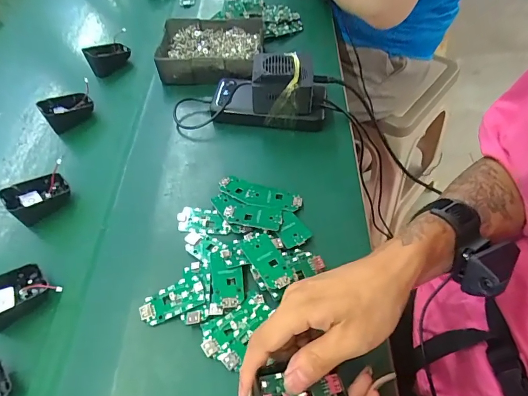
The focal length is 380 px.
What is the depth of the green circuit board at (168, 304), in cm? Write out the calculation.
Edge pixels: (139, 317), (204, 286)
Real size ≈ 7.0 cm
Size in pixels = √((204 - 139)² + (317 - 286)²) = 72 px
Distance from the camera = focal length · real size / size in pixels = 380 · 7.0 / 72 = 36.9 cm
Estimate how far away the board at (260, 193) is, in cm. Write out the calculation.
Edge pixels: (218, 182), (301, 206)
Real size ≈ 10.1 cm
Size in pixels = √((301 - 218)² + (206 - 182)²) = 86 px
Distance from the camera = focal length · real size / size in pixels = 380 · 10.1 / 86 = 44.6 cm
